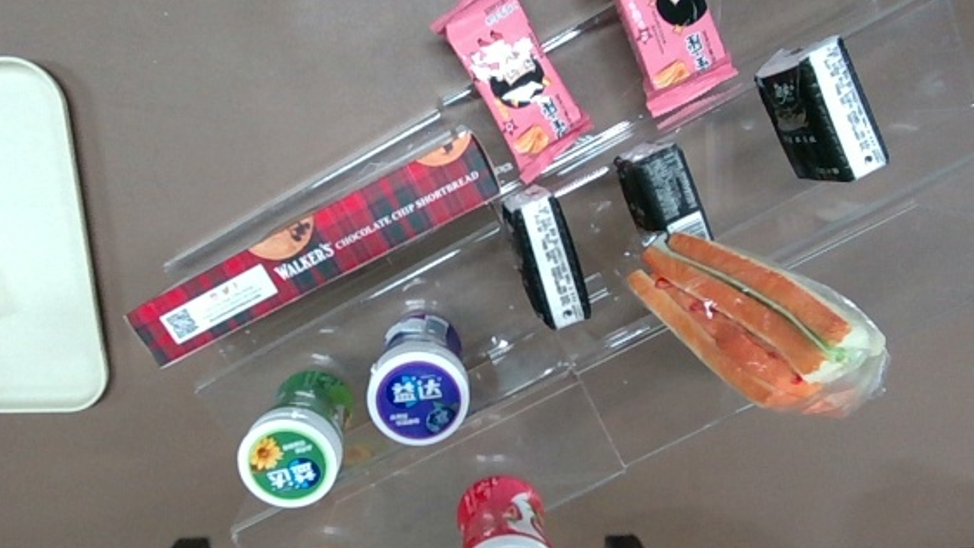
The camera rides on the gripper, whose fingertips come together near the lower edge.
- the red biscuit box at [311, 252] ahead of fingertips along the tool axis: 25.1 cm
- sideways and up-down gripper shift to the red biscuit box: left by 7.8 cm and up by 5.8 cm
